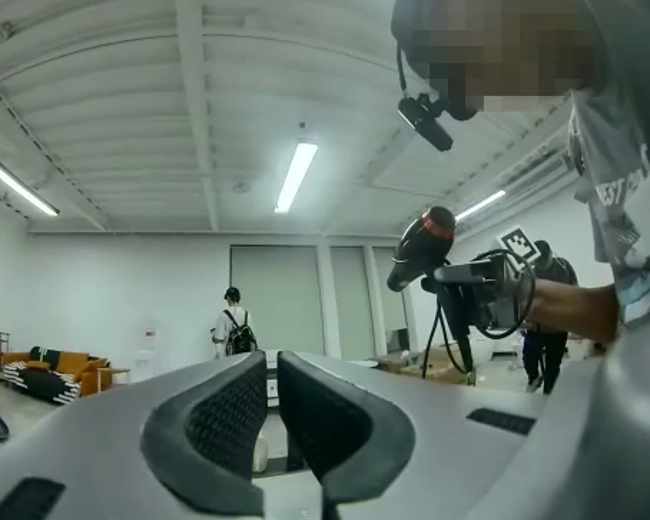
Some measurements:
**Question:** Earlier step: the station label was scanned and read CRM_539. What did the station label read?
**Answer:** The station label read CRM_539.

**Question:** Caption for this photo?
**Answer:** Gripper view of a white-walled room

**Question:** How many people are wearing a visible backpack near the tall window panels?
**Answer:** One person there is wearing a backpack.

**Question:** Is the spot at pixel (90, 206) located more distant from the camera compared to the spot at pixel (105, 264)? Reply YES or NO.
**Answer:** NO

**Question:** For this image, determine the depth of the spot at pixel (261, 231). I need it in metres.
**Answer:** 3.42 metres

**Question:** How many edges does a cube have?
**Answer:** Twelve

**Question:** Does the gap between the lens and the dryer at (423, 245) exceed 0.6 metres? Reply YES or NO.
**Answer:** NO

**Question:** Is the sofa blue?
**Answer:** No, the sofa is orange-brown.

